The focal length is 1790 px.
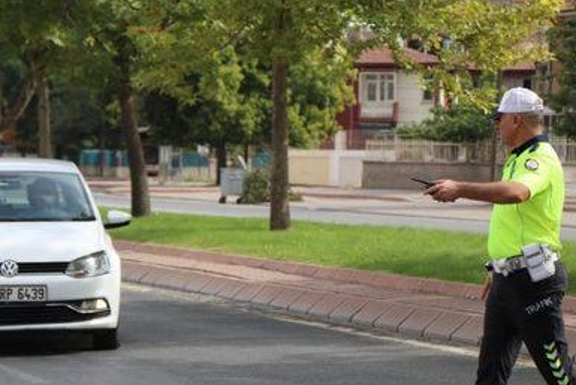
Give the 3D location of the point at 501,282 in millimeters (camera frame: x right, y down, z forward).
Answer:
(1017, 428, 8580)

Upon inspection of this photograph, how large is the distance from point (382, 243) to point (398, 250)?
1659mm

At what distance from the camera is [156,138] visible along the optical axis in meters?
78.4

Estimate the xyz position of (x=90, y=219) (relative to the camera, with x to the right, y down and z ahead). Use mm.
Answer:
(-1634, 222, 14804)

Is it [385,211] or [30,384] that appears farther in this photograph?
[385,211]

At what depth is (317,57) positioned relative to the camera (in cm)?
3071

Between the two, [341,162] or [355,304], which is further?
[341,162]

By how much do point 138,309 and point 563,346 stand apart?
9640 mm

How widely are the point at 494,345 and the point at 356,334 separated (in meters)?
6.69

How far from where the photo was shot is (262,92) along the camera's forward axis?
76.8 meters

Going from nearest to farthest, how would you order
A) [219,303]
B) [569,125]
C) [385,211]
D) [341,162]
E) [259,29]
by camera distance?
1. [219,303]
2. [259,29]
3. [385,211]
4. [569,125]
5. [341,162]

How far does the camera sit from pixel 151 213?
34.0 metres

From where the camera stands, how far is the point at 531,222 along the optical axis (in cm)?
848

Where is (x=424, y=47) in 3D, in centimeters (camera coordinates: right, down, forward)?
(218, -233, 2901)

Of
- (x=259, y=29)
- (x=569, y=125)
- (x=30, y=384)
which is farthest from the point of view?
(x=569, y=125)

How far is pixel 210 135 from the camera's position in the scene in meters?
75.5

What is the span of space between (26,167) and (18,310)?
2.11 meters

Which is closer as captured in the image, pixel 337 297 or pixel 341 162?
pixel 337 297

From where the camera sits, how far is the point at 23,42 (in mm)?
32629

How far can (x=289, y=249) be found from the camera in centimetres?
2313

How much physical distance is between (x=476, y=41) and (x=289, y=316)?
12.4 m

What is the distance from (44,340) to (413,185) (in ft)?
173

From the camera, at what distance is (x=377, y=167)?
6762 cm
